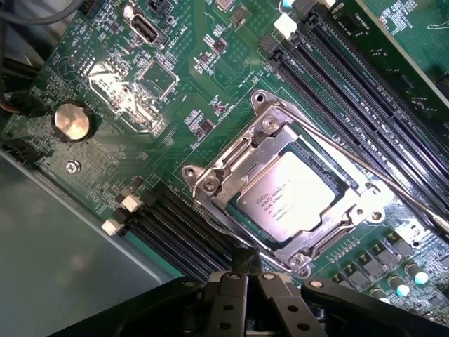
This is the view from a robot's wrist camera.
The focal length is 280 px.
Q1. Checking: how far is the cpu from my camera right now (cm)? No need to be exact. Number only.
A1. 15

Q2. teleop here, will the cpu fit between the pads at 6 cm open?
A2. Yes.

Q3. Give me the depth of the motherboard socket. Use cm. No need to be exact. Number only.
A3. 15

